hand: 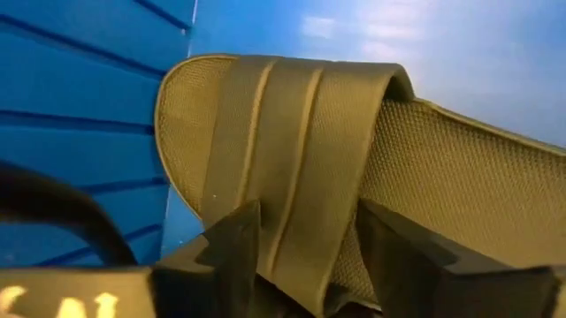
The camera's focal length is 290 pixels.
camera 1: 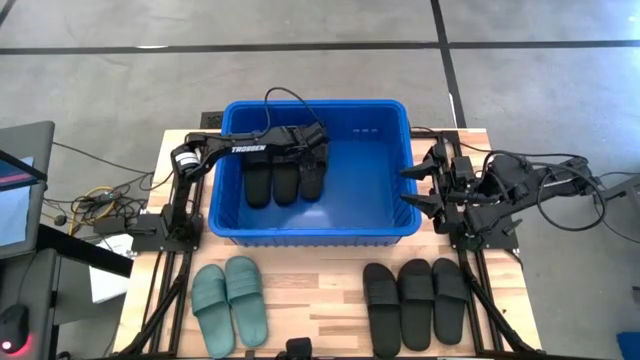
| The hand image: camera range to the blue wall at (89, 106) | 0.131 m |
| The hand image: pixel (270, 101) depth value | 0.114 m |
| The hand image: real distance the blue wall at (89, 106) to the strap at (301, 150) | 0.101 m |
